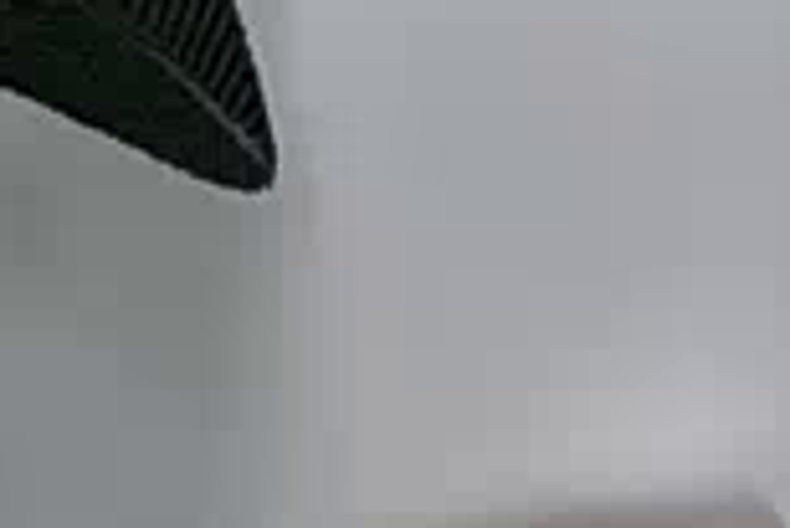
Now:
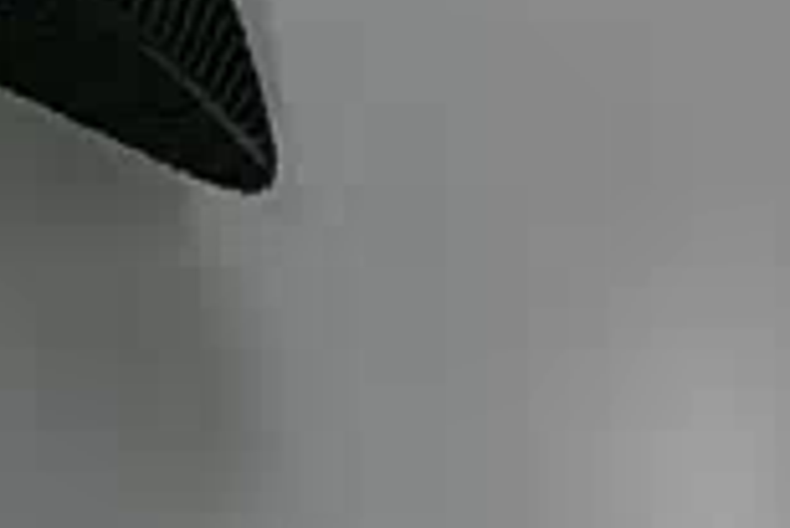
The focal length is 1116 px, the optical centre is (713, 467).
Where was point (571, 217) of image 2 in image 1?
[417, 431]
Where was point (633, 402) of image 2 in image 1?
out of view
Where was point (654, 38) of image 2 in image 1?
[494, 269]
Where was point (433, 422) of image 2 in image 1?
out of view
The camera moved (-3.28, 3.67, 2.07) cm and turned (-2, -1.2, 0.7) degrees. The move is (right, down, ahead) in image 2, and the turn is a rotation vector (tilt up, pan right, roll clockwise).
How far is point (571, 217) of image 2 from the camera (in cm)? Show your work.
In image 1: (417, 431)
Lens distortion: small
Corrected for the turn = (417, 431) rotated by (2, 1.2, -0.7) degrees = (441, 396)
Shift in y = 396 - 217 = 179 px
Pixels from centre = 396 - 467 = -71 px
Depth = (focal length * move down - pixels from centre * move ahead) / shift = (1116 * 3.67 - (-71) * 2.07) / 179 = (4095.72 - (-146.97)) / 179 = 4242.69 / 179 = 23.7 cm
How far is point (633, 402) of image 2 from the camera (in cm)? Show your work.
In image 1: out of view, so can't triangulate
Depth: about 26.5 cm
